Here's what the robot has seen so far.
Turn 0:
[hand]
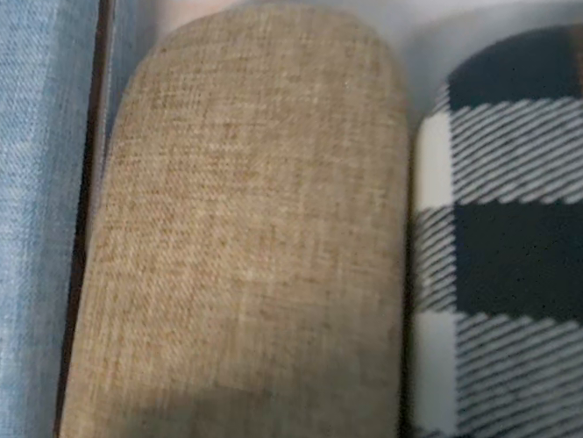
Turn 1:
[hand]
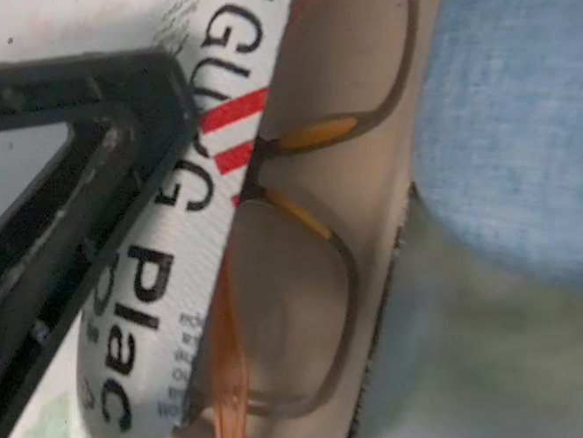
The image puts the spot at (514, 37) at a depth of 12.0 centimetres.
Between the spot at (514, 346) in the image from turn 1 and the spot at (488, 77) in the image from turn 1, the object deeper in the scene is the spot at (514, 346) in the image from turn 1.
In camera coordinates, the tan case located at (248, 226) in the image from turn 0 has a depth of 11.2 centimetres.
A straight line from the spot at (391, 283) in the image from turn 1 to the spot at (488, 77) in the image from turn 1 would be 6.5 centimetres long.
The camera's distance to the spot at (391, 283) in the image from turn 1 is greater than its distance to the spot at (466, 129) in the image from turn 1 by 5.0 centimetres.
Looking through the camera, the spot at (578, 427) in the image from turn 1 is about 15.9 centimetres away.
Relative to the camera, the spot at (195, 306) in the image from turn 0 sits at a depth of 10.8 centimetres.
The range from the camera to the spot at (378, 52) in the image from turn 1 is 17.3 centimetres.
